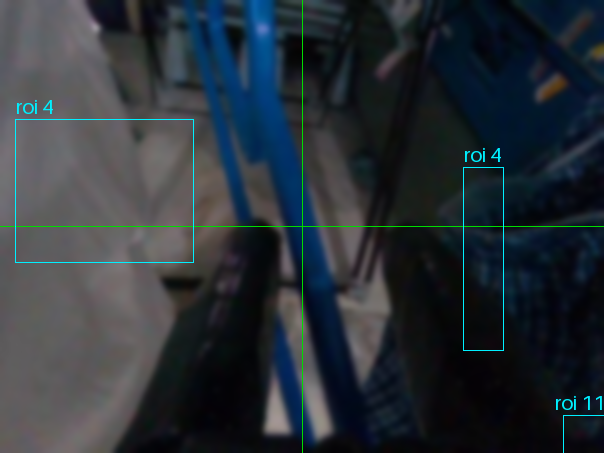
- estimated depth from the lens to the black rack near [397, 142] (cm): 75
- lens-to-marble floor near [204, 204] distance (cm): 95
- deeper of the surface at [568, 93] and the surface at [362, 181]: surface at [362, 181]
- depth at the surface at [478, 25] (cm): 67
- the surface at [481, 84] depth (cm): 67
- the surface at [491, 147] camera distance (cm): 64
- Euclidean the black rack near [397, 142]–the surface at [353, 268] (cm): 32
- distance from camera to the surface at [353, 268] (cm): 91
